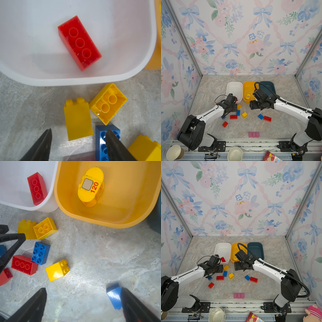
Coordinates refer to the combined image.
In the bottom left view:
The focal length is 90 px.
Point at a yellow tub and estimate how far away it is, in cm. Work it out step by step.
Position in the image: (107, 224)
Endpoints: (54, 194), (158, 194)
Size in pixels = 158 - 54 = 104 px
Actual size ~ 16.0 cm
Distance from the camera = focal length * actual size / size in pixels = 90 * 16.0 / 104 = 13.8 cm
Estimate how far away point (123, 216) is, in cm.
19.4
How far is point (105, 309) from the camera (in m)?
0.212
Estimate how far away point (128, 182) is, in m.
0.190
